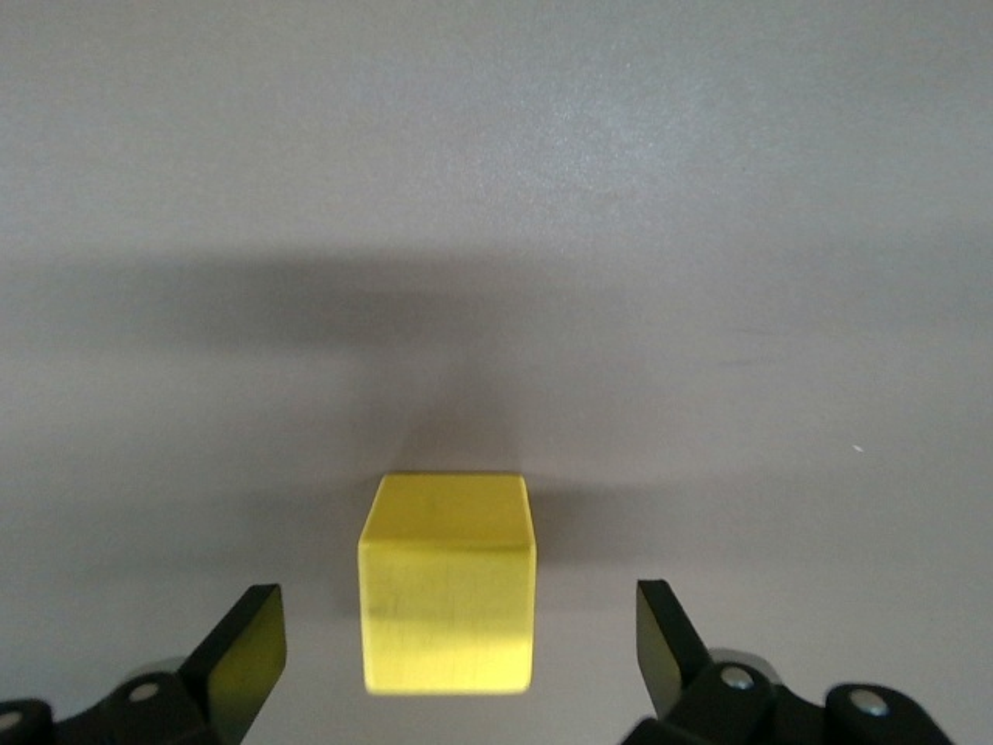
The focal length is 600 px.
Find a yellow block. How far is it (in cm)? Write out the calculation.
Location: (446, 544)
Endpoints: (447, 474), (447, 693)
Span in the image = 693 - 474 = 219 px
Actual span ≈ 6.5 cm
Distance from the camera = focal length · actual span / span in the image = 600 · 6.5 / 219 = 17.8 cm
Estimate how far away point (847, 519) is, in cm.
21.4
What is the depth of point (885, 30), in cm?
17.4
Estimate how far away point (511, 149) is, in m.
0.180
